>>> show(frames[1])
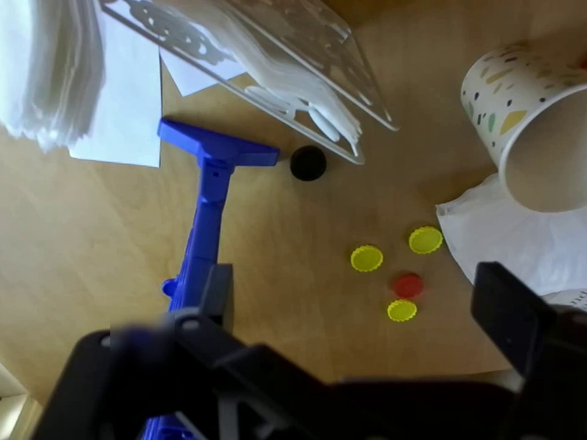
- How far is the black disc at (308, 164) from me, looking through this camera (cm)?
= 38.7
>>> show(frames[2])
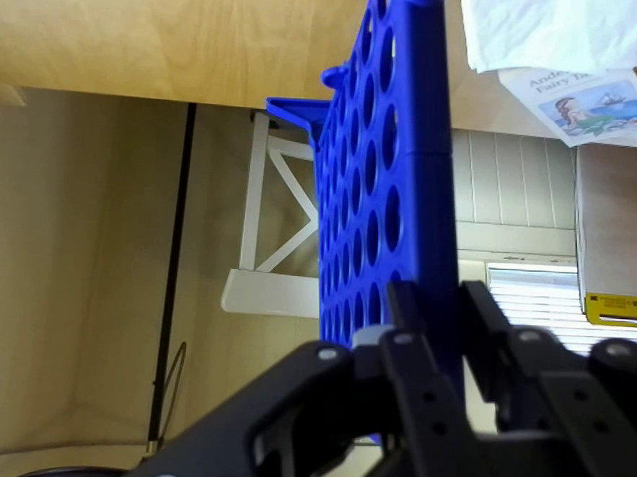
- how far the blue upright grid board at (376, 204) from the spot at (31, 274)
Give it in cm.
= 94.3
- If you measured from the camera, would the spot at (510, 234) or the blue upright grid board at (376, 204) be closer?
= blue upright grid board at (376, 204)
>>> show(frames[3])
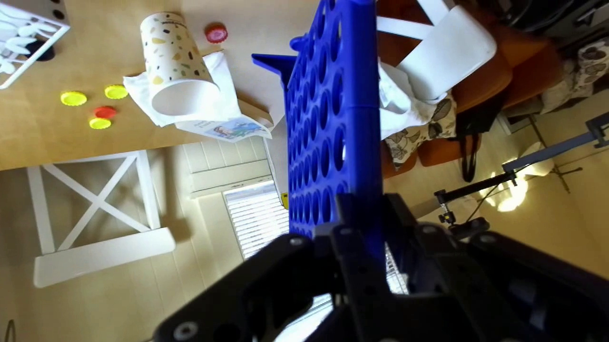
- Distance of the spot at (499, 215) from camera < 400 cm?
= Yes.
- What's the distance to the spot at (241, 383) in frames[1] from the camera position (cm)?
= 8.7
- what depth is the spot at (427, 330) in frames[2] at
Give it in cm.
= 15.2
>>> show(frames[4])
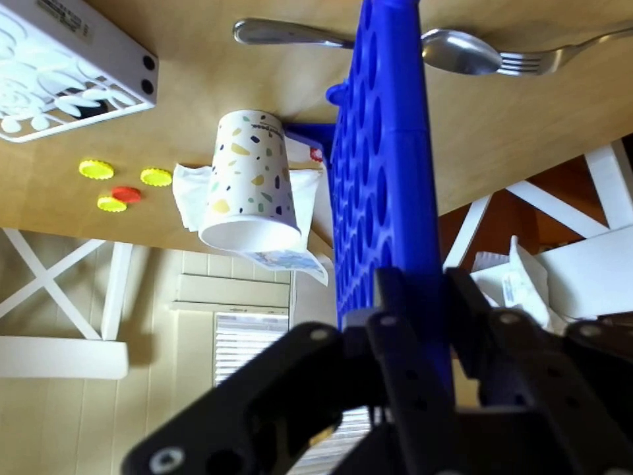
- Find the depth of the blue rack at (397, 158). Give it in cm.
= 16.1
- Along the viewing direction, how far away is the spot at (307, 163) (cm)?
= 53.2
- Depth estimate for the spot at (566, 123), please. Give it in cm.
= 46.3
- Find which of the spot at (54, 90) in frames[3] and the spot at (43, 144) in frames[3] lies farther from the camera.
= spot at (43, 144) in frames[3]
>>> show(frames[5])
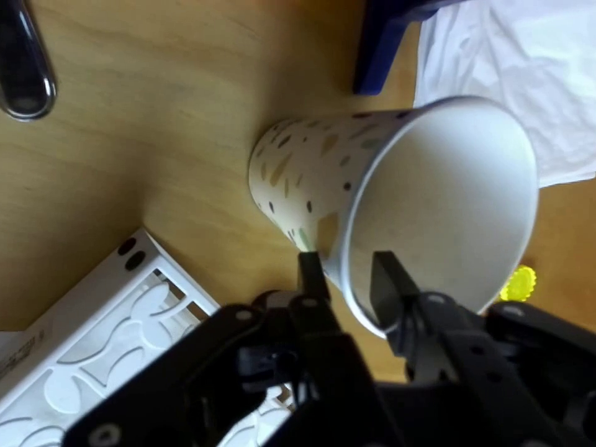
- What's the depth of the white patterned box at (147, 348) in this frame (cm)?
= 21.0
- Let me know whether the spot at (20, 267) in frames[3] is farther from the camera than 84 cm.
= Yes.
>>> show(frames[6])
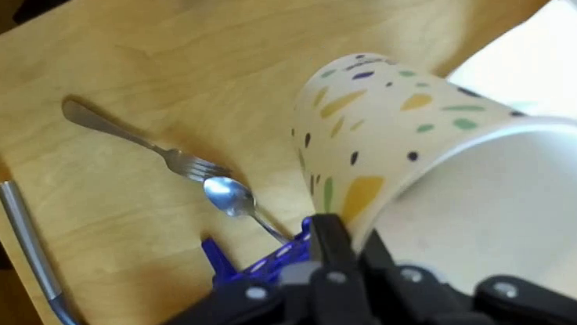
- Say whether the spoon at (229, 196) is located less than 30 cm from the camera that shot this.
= No.
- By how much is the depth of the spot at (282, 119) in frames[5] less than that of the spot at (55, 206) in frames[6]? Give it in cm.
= 45.2
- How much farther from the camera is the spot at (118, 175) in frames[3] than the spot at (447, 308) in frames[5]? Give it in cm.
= 116.1
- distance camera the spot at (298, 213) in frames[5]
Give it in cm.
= 17.2
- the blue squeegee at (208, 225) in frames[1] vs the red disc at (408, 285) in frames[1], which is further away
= red disc
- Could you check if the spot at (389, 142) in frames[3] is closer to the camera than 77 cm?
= No.
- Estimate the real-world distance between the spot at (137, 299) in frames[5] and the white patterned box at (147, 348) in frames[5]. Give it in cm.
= 2.8
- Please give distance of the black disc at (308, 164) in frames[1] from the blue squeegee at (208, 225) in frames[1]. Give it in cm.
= 12.7
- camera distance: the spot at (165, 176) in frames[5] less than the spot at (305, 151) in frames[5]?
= No.
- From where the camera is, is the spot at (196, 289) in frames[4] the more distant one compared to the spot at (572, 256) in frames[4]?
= Yes.
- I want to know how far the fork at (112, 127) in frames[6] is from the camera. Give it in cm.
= 64.6
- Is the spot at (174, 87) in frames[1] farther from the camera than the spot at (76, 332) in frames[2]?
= No.
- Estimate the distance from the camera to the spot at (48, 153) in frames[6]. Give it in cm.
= 67.4
